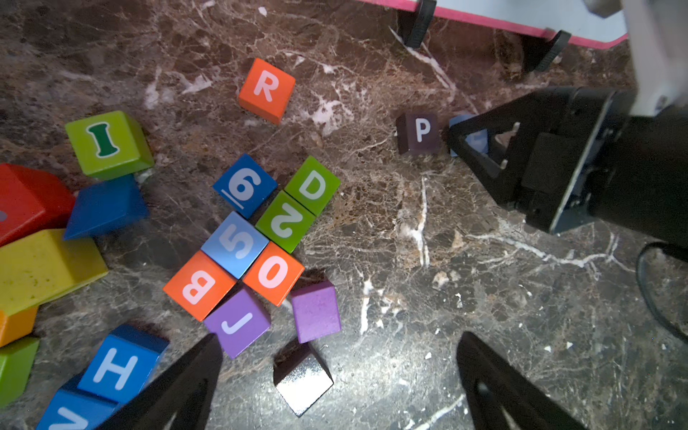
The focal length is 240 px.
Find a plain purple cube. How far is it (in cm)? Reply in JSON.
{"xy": [314, 300], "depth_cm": 16.5}
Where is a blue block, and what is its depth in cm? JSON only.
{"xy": [244, 185], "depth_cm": 15.7}
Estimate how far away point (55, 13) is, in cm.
14.9
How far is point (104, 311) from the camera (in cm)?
14.8
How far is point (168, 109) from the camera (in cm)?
16.2
